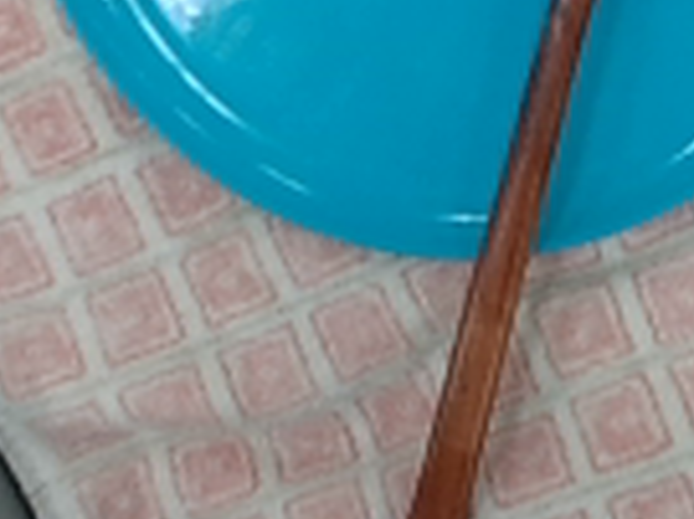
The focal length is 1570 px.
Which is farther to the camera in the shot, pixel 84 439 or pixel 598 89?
pixel 84 439

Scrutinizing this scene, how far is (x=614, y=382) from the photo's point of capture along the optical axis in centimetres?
32.3

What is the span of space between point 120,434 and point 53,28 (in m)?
0.087

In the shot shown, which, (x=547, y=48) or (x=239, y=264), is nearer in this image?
(x=547, y=48)

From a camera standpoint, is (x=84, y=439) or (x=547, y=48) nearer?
(x=547, y=48)

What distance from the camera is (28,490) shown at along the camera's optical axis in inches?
14.11

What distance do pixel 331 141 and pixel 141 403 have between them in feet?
0.235

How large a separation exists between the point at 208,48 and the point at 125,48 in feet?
0.053

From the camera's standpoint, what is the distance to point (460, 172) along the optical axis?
32.0 centimetres

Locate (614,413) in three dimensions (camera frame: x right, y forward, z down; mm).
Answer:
(55, 323, 32)

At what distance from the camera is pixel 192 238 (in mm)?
340

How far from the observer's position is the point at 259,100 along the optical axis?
12.79 inches

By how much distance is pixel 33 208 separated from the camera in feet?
1.137

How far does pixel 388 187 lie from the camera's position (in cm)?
32.2

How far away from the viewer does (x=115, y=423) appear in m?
0.345

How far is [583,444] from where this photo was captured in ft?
1.065

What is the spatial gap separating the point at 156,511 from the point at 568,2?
14.3 centimetres

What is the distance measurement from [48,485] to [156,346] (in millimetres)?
42

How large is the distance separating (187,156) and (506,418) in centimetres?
8.5

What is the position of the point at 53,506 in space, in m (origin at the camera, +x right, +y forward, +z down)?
(-0.064, 0.357, 0.055)

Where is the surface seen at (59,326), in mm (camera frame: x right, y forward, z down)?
(-61, 346, 14)
